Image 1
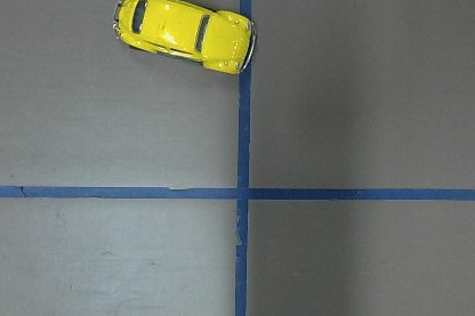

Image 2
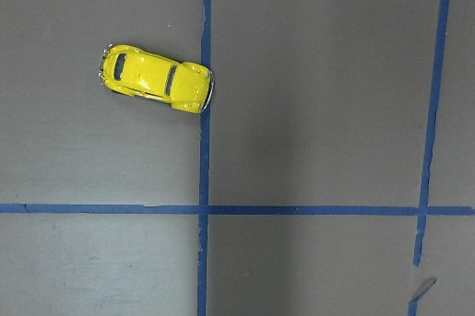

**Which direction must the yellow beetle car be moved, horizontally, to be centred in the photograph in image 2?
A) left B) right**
B

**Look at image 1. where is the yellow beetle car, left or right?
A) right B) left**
B

